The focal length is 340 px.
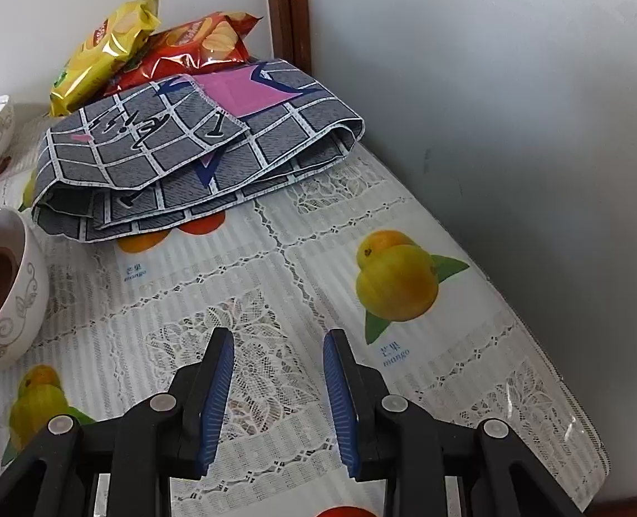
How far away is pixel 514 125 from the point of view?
25.8 cm

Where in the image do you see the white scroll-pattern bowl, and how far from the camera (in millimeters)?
[10, 318], 127 millimeters

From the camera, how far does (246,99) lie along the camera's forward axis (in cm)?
27.0

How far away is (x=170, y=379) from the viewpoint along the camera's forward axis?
0.17 metres

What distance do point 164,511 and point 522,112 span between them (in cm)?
33.6

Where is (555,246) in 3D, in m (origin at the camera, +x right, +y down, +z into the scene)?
(0.224, -0.010, 0.266)

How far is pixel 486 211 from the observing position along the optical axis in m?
0.34

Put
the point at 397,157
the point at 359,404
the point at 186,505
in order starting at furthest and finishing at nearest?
the point at 397,157, the point at 186,505, the point at 359,404

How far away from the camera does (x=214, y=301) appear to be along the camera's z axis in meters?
0.20

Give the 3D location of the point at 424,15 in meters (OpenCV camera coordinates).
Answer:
(0.119, -0.250, 0.280)

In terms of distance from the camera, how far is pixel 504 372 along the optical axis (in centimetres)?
17.2

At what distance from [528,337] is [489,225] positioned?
184 mm

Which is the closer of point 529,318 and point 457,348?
point 457,348

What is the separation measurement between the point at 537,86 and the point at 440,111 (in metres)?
0.13

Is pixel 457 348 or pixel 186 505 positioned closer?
pixel 186 505

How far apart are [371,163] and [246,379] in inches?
7.57

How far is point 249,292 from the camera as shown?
0.660 ft

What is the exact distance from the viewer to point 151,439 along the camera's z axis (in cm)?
6.0
